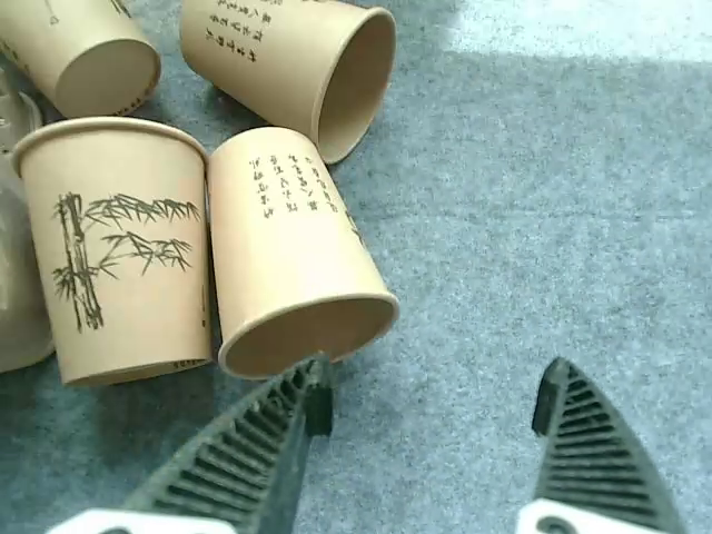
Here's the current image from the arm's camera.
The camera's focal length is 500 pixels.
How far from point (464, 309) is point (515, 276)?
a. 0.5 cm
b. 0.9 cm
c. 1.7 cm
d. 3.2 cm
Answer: d. 3.2 cm
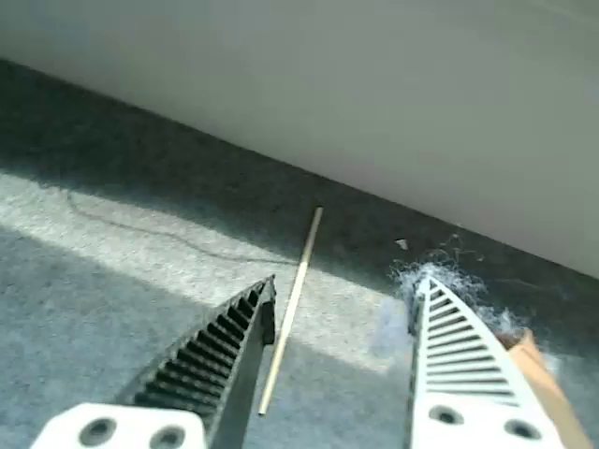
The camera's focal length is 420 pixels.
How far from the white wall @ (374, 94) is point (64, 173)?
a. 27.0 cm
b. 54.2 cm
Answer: a. 27.0 cm
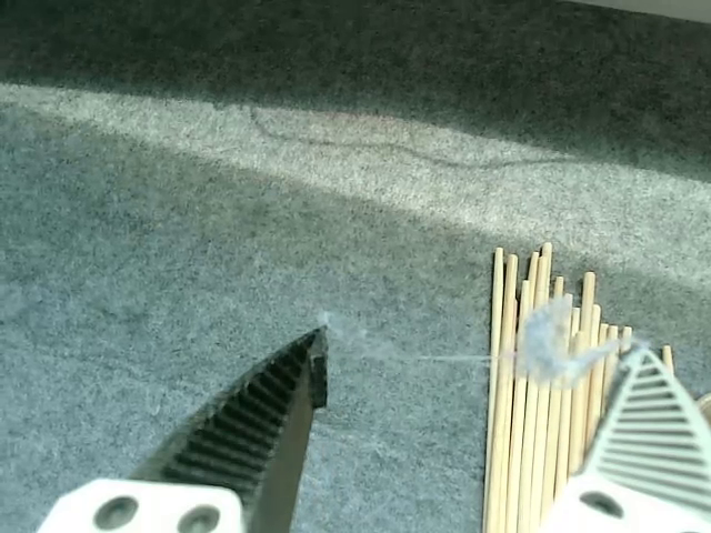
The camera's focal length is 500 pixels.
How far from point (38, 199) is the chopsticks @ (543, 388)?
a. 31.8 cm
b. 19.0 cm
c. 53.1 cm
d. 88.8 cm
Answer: a. 31.8 cm
